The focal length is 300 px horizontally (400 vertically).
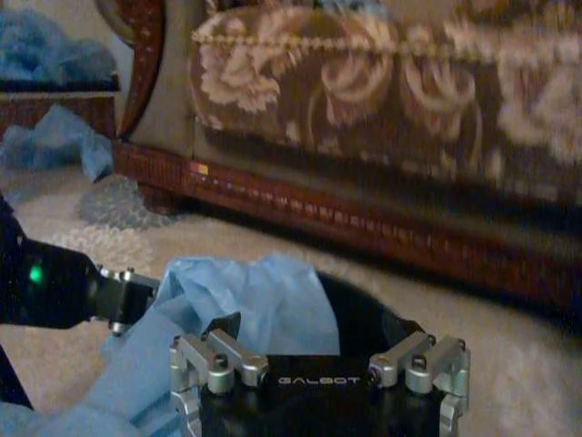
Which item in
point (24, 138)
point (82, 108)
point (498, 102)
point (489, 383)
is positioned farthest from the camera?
point (82, 108)

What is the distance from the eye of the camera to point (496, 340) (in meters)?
0.683

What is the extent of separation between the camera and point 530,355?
2.166 ft

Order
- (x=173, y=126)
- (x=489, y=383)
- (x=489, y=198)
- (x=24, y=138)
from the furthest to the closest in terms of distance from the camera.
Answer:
(x=24, y=138) → (x=173, y=126) → (x=489, y=198) → (x=489, y=383)

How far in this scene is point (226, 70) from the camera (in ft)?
2.135

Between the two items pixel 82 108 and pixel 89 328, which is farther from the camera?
pixel 82 108

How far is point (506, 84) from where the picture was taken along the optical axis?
1.716ft

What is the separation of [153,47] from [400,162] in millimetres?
650

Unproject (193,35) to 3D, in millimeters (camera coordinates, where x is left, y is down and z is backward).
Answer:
(232, -326, -679)

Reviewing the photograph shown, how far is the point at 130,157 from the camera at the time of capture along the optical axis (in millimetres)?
878

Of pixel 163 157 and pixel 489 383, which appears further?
pixel 163 157

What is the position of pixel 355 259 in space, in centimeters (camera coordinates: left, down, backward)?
(-17.8, 7.8, -86.0)

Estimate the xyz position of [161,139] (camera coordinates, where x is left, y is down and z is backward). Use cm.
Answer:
(37.7, -18.0, -83.7)

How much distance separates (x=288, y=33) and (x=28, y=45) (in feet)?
3.820

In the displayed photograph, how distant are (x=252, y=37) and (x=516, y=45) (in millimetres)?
506

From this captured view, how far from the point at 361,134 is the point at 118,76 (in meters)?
1.294

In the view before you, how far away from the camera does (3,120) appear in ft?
3.560

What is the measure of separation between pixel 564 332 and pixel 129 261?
109.9cm

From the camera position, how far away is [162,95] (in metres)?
0.792

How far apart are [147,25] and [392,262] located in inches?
32.05

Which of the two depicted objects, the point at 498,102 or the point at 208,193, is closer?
the point at 498,102

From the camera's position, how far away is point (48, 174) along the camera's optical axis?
3.436ft

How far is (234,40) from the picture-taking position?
0.639 metres
